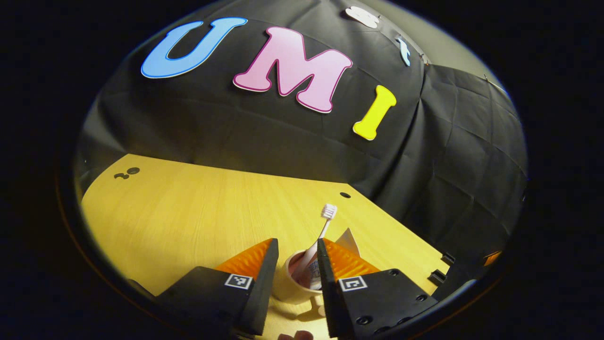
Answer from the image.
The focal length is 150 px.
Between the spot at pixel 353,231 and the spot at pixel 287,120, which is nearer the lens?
spot at pixel 353,231
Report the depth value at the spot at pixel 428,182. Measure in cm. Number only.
70.8
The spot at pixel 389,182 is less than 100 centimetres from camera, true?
yes
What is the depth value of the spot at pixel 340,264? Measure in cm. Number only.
9.3
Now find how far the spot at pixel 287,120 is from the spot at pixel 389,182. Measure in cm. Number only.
73.2
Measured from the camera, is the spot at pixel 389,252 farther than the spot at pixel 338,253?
yes
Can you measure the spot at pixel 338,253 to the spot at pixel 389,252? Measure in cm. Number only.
34.0
